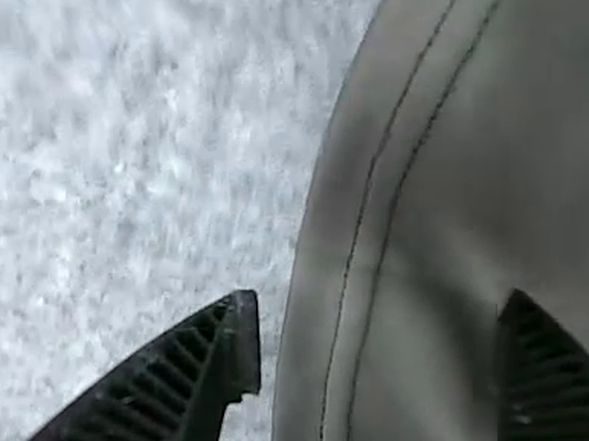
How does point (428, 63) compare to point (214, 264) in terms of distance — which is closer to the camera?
point (428, 63)

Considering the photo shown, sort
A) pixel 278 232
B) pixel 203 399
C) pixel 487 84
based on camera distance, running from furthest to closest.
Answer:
pixel 278 232 > pixel 487 84 > pixel 203 399

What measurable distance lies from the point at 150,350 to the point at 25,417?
0.08m

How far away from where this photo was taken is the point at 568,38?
0.13 metres

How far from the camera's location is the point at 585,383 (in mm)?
102

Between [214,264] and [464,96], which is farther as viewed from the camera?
[214,264]

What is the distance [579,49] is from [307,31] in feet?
0.17

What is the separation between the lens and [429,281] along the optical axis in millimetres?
146

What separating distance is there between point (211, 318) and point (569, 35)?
0.08 meters

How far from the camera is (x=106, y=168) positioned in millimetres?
146

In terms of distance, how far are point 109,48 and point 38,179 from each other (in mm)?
33

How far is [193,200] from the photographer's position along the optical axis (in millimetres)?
149

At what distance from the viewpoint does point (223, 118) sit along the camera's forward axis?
14.1 centimetres

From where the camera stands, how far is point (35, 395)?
17.3cm

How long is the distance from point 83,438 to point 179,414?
14 mm

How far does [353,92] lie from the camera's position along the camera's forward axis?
132 mm

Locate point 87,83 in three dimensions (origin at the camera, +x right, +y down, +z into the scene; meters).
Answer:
(-0.041, -0.027, 0.137)

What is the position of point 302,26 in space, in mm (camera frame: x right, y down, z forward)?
(2, -37, 132)

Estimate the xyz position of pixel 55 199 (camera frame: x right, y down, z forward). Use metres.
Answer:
(-0.051, -0.005, 0.149)

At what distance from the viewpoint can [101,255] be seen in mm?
156

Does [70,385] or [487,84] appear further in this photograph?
[70,385]

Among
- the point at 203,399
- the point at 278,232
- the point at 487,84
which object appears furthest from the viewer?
the point at 278,232

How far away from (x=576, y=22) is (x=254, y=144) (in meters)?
0.07
